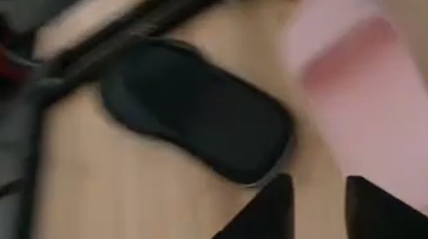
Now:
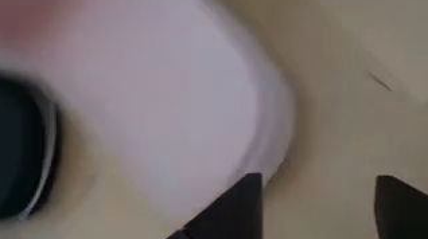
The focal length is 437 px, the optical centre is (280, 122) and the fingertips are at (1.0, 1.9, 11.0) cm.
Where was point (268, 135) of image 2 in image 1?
out of view
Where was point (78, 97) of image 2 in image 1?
[333, 132]
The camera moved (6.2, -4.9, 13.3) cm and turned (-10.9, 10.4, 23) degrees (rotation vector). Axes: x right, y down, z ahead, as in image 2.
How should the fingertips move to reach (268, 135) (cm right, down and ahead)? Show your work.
In image 1: out of view, so can't triangulate
Depth ≈ 16.9 cm
Right of the camera = (x - centre x) * depth / focal length = (268 - 280) * 16.9 / 437 = -0.5 cm
Down from the camera = (y - centre y) * depth / focal length = (135 - 122) * 16.9 / 437 = 0.5 cm
From the fingertips = (right, down, depth) - fingertips = (-0.5, 0.5, 16.9) - (1.0, 1.9, 11.0) = (-1.5, -1.4, 5.9) cm
Would closing now pinch that exact spot? no
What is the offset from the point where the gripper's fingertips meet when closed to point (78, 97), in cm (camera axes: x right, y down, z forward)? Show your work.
In image 1: (333, 132)
Lens distortion: small
Corrected for the turn = (333, 132) rotated by (10.9, -10.4, -23) degrees = (238, 44)
Disparity in x = 238 - 78 = 160 px
Pixels from centre = 238 - 280 = -42 px
Depth = (focal length * move right - pixels from centre * move ahead) / disparity = (437 * 6.2 - (-42) * 13.3) / 160 = (2709.4 - (-558.6)) / 160 = 3268 / 160 = 20.4 cm
Right of the camera = (x - centre x) * depth / focal length = (78 - 280) * 20.4 / 437 = -9.4 cm
Down from the camera = (y - centre y) * depth / focal length = (97 - 122) * 20.4 / 437 = -1.2 cm
From the fingertips = (right, down, depth) - fingertips = (-9.4, -1.2, 20.4) - (1.0, 1.9, 11.0) = (-10.4, -3.1, 9.4) cm
Would closing now pinch that exact spot? no
